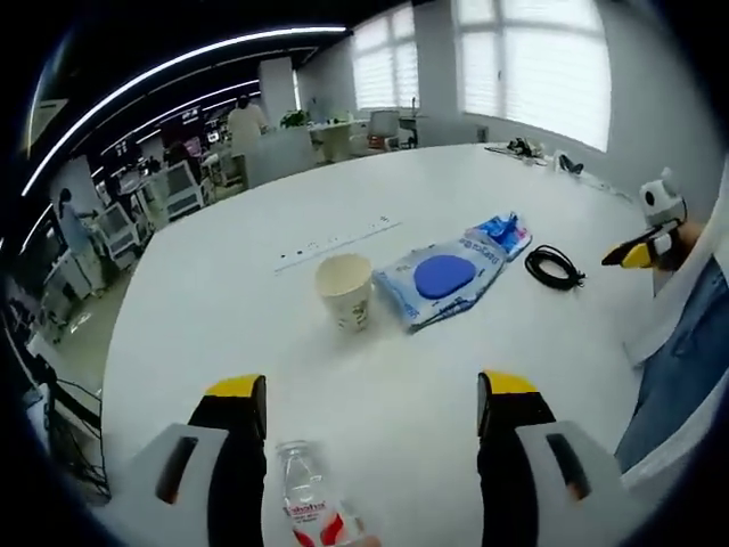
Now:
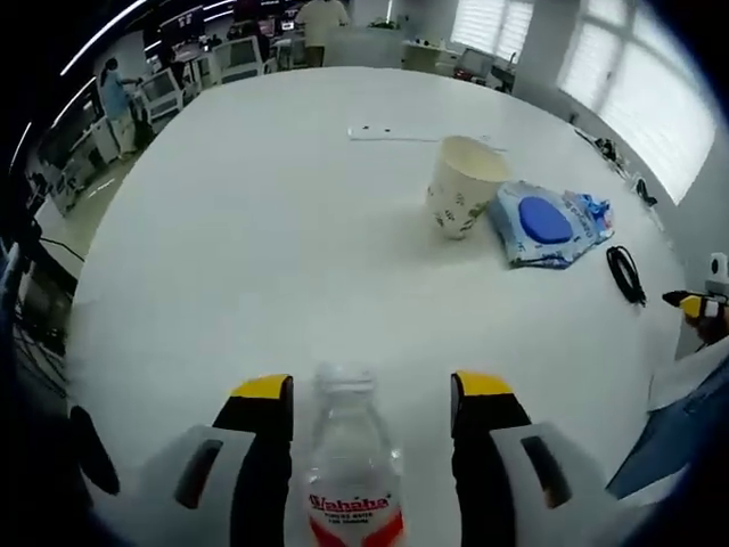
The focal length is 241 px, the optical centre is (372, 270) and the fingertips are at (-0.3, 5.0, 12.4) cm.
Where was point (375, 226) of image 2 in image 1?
[297, 343]
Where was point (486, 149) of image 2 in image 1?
[355, 257]
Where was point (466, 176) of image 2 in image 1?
[336, 295]
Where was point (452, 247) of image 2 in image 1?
[360, 336]
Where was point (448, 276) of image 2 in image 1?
[358, 360]
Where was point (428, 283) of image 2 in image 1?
[344, 370]
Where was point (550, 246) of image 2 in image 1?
[449, 297]
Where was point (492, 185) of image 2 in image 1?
[362, 288]
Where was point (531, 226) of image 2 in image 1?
[424, 290]
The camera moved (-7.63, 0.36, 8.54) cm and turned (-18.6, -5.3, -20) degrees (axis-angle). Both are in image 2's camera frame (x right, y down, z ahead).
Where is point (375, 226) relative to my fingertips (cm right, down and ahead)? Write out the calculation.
Match in image 1: (297, 343)
Lens distortion: too large to triangulate
Depth by eye ≈ 22.0 cm
Right of the camera = (x - centre x) · depth / focal length = (375 - 372) · 22.0 / 241 = 0.3 cm
Down from the camera = (y - centre y) · depth / focal length = (226 - 270) · 22.0 / 241 = -4.0 cm
Offset = (right, down, depth) - fingertips = (0.3, -4.0, 22.0) - (-0.3, 5.0, 12.4) = (0.6, -9.0, 9.6) cm
Between the fingers? no
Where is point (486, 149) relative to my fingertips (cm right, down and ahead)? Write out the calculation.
Match in image 1: (355, 257)
Lens distortion: too large to triangulate
Depth by eye ≈ 18.2 cm
Right of the camera ≈ 10.5 cm
Down from the camera ≈ -11.0 cm
Offset = (right, down, depth) - fingertips = (10.5, -11.0, 18.2) - (-0.3, 5.0, 12.4) = (10.8, -16.0, 5.8) cm
Between the fingers? no
